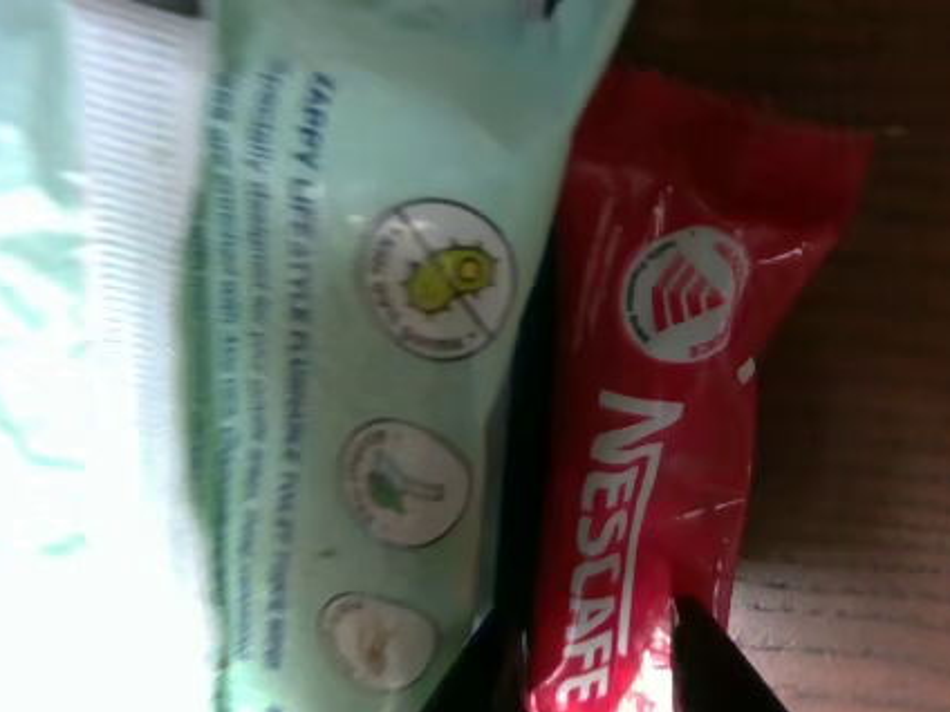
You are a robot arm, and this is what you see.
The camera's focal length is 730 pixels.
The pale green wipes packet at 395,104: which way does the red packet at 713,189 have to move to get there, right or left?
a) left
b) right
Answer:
a
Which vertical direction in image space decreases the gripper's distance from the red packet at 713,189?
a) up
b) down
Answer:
a
